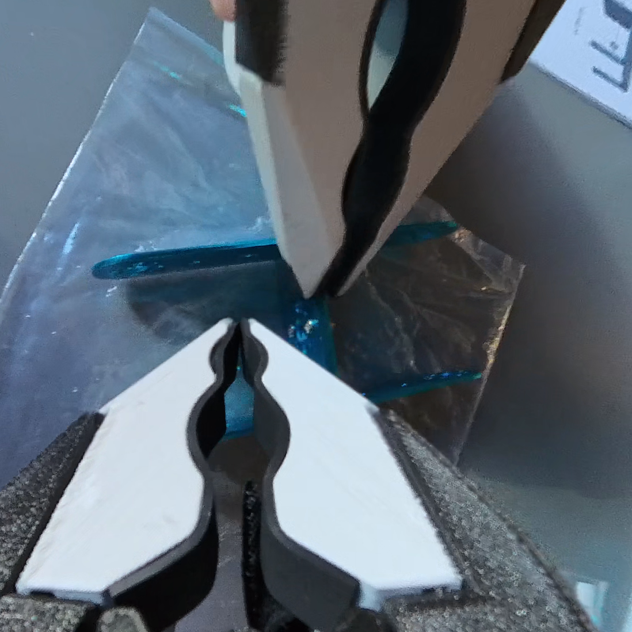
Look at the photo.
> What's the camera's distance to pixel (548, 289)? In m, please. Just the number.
0.229
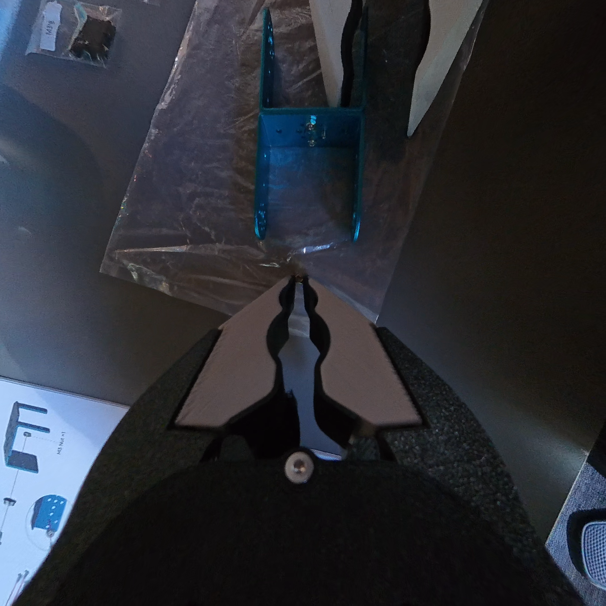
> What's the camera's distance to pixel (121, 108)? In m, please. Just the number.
0.166
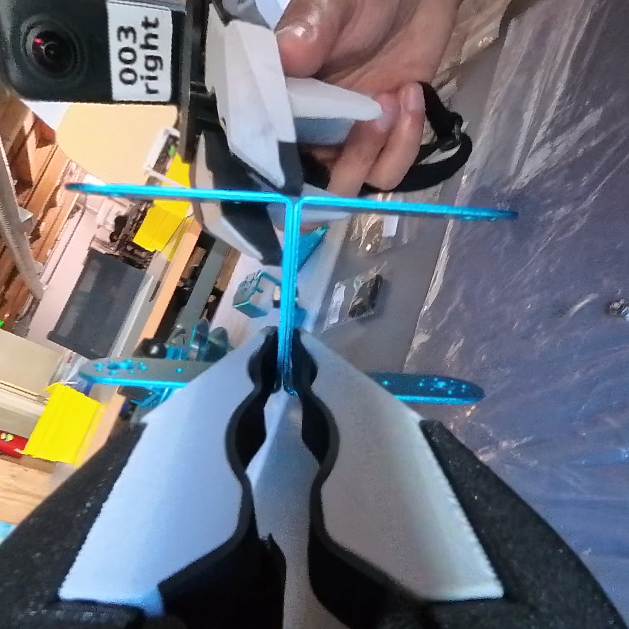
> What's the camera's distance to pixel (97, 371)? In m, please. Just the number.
0.141
